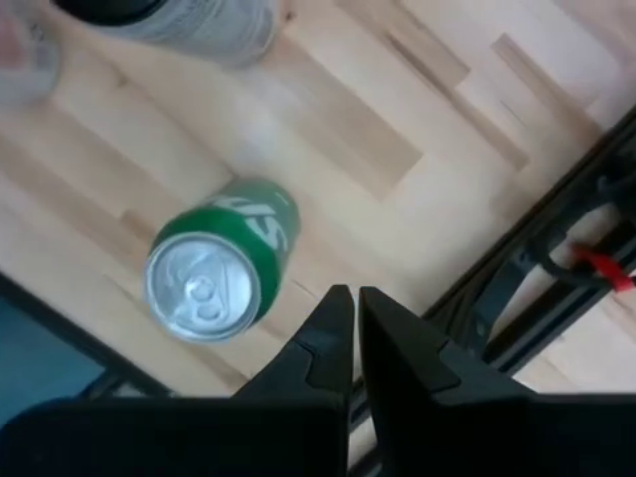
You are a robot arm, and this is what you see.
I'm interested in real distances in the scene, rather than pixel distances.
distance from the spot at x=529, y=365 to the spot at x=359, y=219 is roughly 17.5 cm
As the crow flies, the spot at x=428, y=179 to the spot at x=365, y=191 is 4.4 cm.
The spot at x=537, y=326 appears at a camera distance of 30.4 cm.
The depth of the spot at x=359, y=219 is 30.5 cm.
